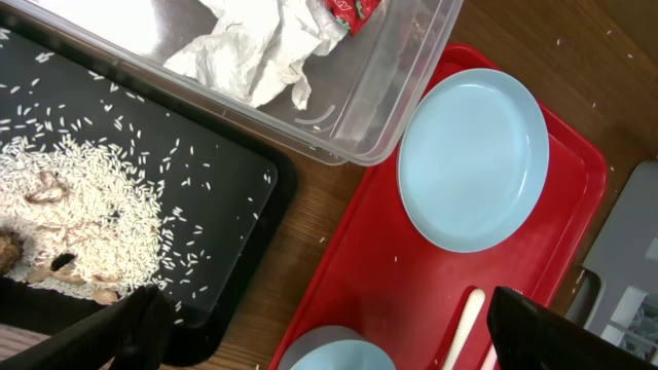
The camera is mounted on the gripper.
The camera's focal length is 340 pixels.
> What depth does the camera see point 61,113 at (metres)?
Maybe 0.240 m.
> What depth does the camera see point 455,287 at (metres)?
Maybe 0.374 m.
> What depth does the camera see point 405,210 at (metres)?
Maybe 0.338 m.
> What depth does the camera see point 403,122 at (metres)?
Maybe 0.210 m.
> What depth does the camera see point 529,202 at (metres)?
Maybe 0.366 m.
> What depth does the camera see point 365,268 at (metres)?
Maybe 0.335 m.
